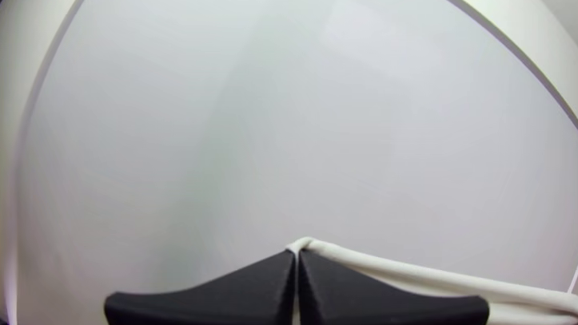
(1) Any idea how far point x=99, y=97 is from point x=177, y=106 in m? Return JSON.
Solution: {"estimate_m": 0.204}
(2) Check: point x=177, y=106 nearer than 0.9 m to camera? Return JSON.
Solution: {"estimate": true}
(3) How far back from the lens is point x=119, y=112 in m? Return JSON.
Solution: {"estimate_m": 0.501}
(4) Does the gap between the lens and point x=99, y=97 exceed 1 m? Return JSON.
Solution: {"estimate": false}
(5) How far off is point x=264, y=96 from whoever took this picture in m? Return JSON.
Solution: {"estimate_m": 0.521}
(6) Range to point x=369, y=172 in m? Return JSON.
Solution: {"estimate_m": 0.528}
